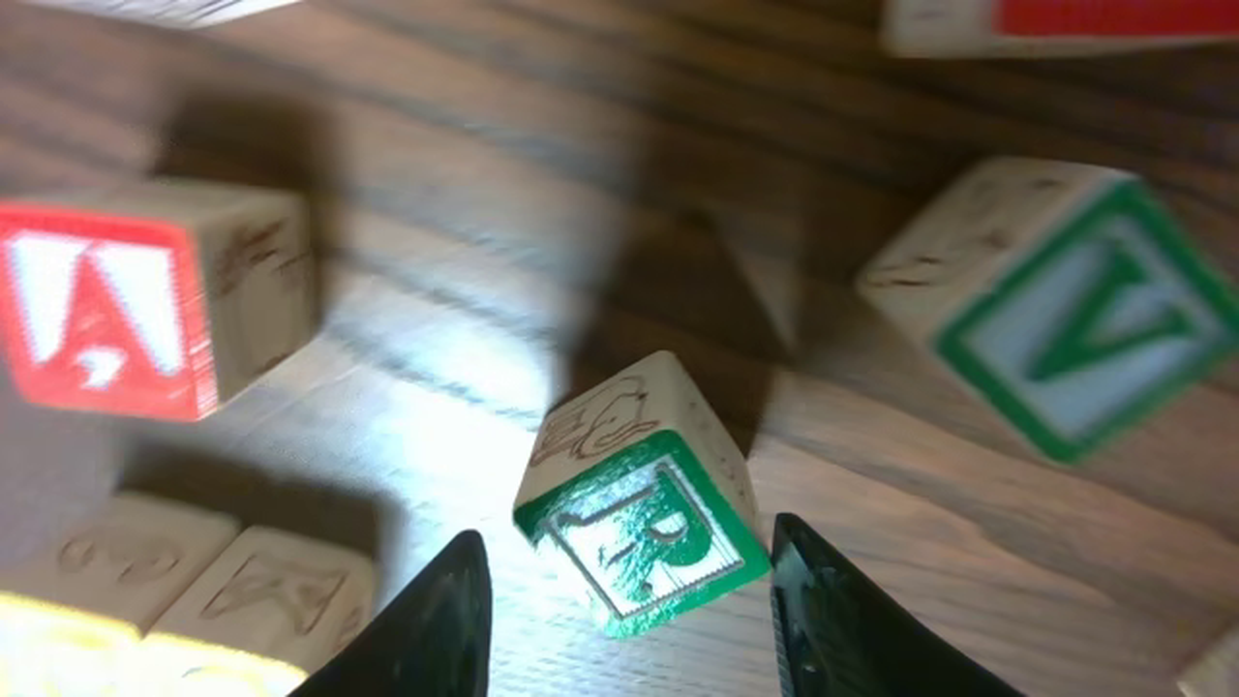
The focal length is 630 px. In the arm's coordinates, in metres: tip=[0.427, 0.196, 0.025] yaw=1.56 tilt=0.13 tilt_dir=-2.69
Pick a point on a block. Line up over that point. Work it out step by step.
Block: at (157, 273)
Where the gripper would land: (612, 575)
Offset right in the picture ≈ -0.062 m
Offset up in the picture ≈ 0.044 m
Picture right, in the arm's axes = (cos(yaw), sin(yaw)) = (cos(1.56), sin(1.56)) = (0.011, 1.000)
Picture up, in the arm's axes = (-sin(yaw), cos(yaw)) = (-1.000, 0.011)
Move = offset right × picture right + offset up × picture up = -0.062 × (0.011, 1.000) + 0.044 × (-1.000, 0.011) = (-0.045, -0.062) m
New position = tip + move = (0.427, 0.196) + (-0.045, -0.062) = (0.382, 0.134) m
Distance to move = √((-0.045)² + (-0.062)²) = 0.077 m
Lined up to begin with (within 0.02 m)? 0.077 ≥ 0.02, so no
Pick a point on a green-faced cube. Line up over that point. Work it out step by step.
Green-faced cube: at (1042, 277)
Where the gripper would land: (612, 575)
Offset right in the picture ≈ 0.053 m
Offset up in the picture ≈ 0.047 m
Picture right, in the arm's axes = (cos(yaw), sin(yaw)) = (cos(1.56), sin(1.56)) = (0.011, 1.000)
Picture up, in the arm's axes = (-sin(yaw), cos(yaw)) = (-1.000, 0.011)
Move = offset right × picture right + offset up × picture up = 0.053 × (0.011, 1.000) + 0.047 × (-1.000, 0.011) = (-0.046, 0.054) m
New position = tip + move = (0.427, 0.196) + (-0.046, 0.054) = (0.381, 0.250) m
Distance to move = √((-0.046)² + 0.054²) = 0.071 m
Lined up to begin with (within 0.02 m)? 0.071 ≥ 0.02, so no
